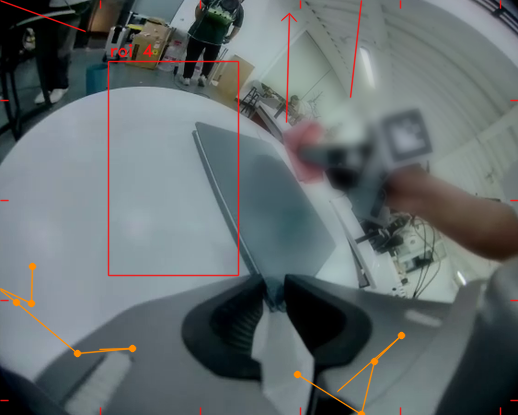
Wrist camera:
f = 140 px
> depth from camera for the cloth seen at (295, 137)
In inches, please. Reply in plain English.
Roughly 8.3 inches from the viewpoint.
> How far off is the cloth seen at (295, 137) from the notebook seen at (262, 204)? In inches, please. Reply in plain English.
Roughly 5.4 inches.
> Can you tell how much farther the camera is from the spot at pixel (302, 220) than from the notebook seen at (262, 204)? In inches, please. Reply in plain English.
The spot at pixel (302, 220) is farther by 1.6 inches.
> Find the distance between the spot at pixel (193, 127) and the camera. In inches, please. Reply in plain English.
The spot at pixel (193, 127) sits about 6.5 inches away.
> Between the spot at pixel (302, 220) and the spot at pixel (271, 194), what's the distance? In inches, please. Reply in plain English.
Roughly 2.4 inches in a straight line.
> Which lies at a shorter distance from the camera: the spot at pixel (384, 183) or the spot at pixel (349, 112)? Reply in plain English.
Looks like the spot at pixel (384, 183).
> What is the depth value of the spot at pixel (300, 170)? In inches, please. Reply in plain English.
I'd estimate 9.1 inches.
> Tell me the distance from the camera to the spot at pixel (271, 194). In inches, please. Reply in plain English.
About 7.1 inches.
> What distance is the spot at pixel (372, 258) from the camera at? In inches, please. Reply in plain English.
Estimated at 37.7 inches.
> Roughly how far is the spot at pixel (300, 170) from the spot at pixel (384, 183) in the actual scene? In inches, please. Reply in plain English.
I get 5.3 inches.
